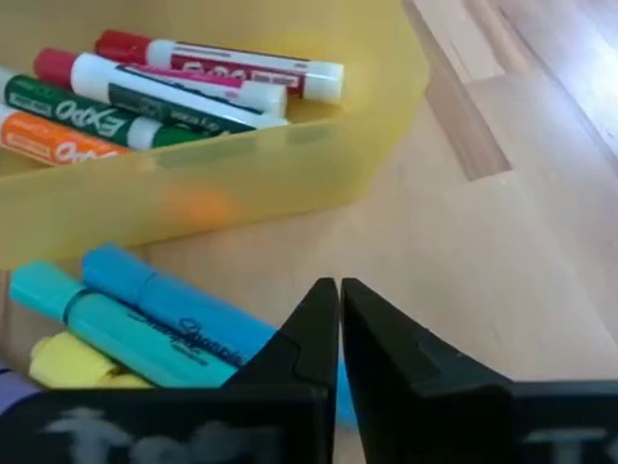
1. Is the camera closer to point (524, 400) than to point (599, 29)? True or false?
True
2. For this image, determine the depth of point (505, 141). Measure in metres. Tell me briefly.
Along the camera's viewing axis, point (505, 141) is 0.197 m out.
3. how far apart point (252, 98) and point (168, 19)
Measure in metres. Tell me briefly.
The straight-line distance between point (252, 98) and point (168, 19) is 0.089 m.
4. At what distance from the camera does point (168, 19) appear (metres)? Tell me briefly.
Point (168, 19) appears at a camera distance of 0.225 m.
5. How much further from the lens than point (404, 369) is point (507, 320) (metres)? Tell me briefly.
Seen from the camera, point (507, 320) lies further off than point (404, 369) by about 0.100 m.
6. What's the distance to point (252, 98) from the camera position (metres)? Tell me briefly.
From the lens, point (252, 98) is about 0.180 m away.
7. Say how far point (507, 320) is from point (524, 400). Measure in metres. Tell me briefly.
A straight line from point (507, 320) to point (524, 400) would be 0.141 m long.
